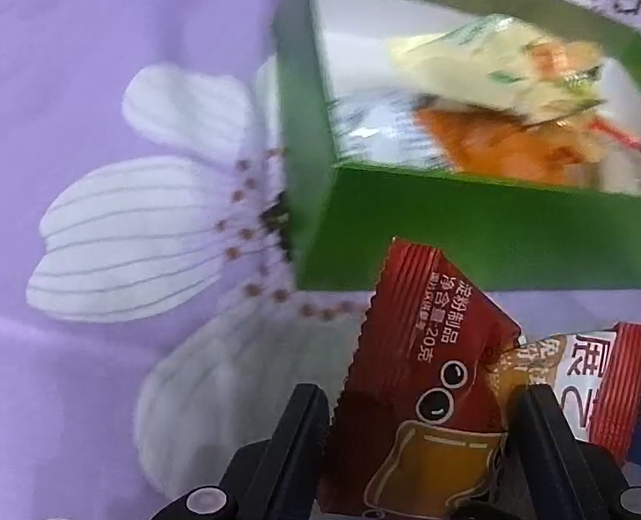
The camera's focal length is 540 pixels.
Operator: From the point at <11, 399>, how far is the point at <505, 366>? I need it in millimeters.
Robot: 152 millimeters
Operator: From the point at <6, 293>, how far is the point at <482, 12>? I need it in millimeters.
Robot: 316 millimeters
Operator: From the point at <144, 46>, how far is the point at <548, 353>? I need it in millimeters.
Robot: 252 millimeters
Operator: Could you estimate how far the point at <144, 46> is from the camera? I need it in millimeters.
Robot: 267 millimeters
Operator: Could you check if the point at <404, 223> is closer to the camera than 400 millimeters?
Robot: Yes
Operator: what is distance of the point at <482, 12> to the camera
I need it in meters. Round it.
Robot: 0.32 meters
